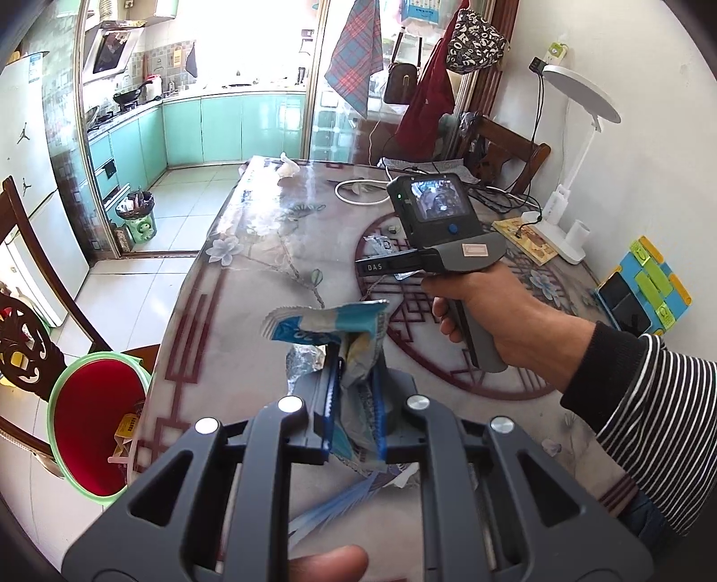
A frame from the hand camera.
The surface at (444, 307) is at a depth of 28.1 centimeters.
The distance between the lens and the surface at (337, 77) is 83.4 centimeters.
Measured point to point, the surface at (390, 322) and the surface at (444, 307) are 7.6 centimeters apart.
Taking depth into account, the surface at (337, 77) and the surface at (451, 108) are 45.2 centimeters apart.
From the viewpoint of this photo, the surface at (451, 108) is 87.1 centimeters away.
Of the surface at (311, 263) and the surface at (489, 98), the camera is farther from the surface at (489, 98).
